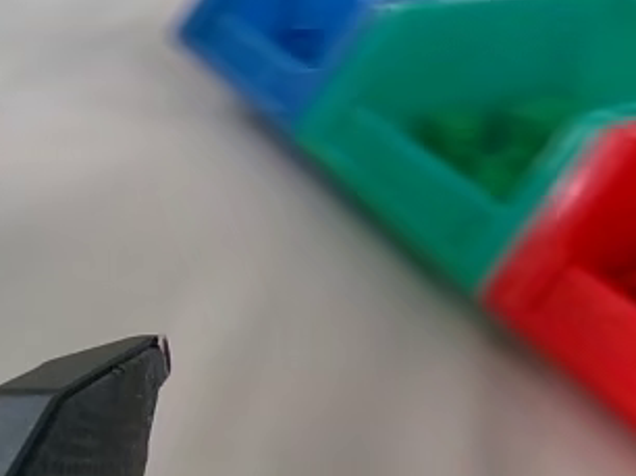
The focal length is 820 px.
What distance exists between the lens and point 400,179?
1.001ft

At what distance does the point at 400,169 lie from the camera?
30.6 cm

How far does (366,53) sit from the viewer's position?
327 millimetres

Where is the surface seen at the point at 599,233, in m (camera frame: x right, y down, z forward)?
(0.090, -0.002, 0.257)

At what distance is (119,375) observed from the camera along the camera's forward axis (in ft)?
0.296

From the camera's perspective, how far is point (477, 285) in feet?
0.884

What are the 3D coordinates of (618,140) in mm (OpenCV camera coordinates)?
(93, -30, 248)

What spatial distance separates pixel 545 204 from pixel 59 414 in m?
0.207

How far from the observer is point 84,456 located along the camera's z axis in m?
0.079

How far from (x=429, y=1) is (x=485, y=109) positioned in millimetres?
64

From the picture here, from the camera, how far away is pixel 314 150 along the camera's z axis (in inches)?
13.46

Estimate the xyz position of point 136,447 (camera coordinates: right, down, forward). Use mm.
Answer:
(-20, 24, 94)

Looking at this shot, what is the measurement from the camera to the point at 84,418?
0.263ft

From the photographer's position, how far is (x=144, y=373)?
0.098 meters
